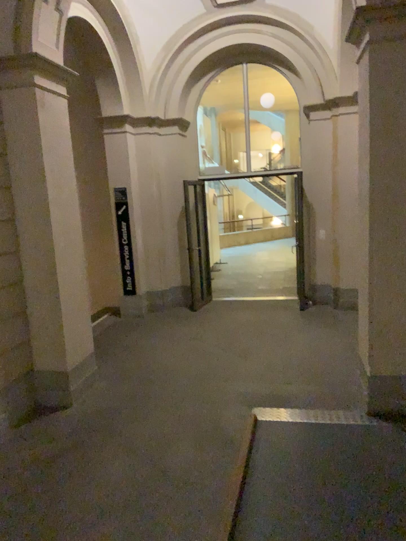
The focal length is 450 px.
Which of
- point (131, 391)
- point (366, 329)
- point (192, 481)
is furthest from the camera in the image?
point (131, 391)

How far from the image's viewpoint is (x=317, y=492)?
2639mm

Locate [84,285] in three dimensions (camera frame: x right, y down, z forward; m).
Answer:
(-1.23, 0.17, 4.66)

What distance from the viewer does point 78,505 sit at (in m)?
2.84

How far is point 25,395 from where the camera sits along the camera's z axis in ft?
13.2

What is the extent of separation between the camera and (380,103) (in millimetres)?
3346

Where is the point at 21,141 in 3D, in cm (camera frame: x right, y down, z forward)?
(-161, -112, 398)

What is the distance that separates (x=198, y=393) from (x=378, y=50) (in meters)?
3.25

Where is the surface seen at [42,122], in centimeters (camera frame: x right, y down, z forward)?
(-141, -128, 395)

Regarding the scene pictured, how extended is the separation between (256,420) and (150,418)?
3.34ft

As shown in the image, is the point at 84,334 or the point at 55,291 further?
the point at 84,334

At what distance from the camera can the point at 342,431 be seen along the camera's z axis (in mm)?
3426

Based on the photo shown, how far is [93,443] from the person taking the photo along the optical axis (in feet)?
11.6

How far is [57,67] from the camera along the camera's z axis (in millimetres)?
4008

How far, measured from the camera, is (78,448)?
11.4 ft

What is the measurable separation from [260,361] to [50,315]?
2272 mm

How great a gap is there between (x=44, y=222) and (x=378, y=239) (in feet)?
9.28

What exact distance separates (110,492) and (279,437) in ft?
4.13

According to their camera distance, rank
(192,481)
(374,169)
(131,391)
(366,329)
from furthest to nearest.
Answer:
1. (131,391)
2. (366,329)
3. (374,169)
4. (192,481)

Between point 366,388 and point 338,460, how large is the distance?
100 cm

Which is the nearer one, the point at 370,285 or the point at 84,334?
the point at 370,285

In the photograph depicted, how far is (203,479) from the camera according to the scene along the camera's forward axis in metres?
3.02
